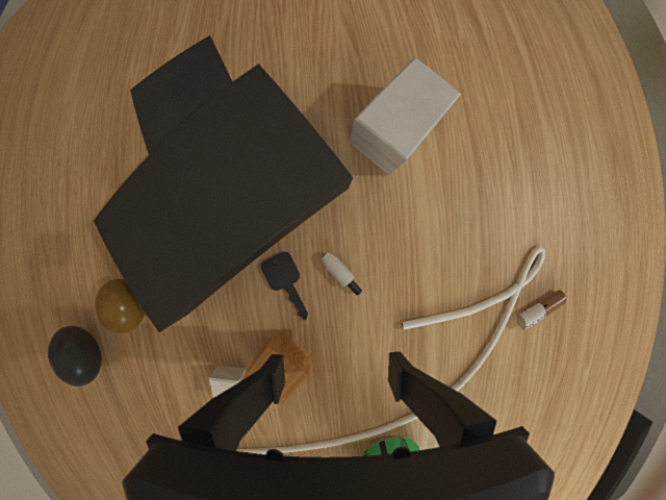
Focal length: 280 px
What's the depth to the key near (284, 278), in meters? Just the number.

0.189

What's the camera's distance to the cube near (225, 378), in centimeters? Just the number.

17.7

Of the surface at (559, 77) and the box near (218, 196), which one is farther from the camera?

surface at (559, 77)

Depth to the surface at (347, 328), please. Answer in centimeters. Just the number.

19.5

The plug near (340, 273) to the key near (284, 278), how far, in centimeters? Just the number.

3.9

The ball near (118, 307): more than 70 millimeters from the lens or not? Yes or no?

yes

